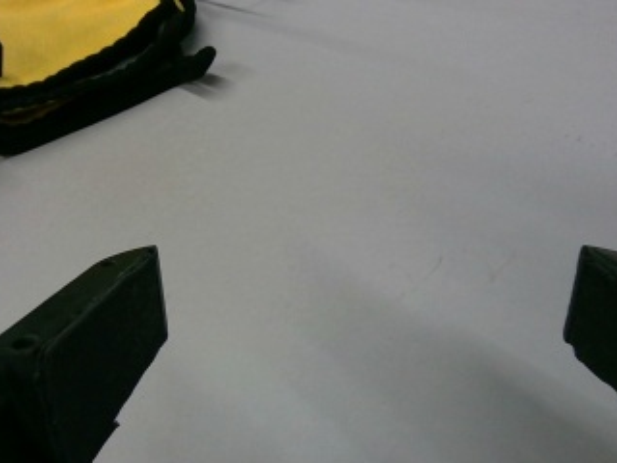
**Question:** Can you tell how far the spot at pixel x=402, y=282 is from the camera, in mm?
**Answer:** Roughly 149 mm

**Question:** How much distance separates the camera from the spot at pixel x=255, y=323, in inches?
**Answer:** Roughly 6.1 in

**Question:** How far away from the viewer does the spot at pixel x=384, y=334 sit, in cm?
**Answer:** Roughly 13.9 cm

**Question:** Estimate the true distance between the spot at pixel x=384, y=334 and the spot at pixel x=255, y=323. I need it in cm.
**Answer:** Roughly 4.7 cm

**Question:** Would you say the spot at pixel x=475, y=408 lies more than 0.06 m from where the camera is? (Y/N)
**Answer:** Y

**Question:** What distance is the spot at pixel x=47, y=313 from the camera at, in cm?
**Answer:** Roughly 6.7 cm

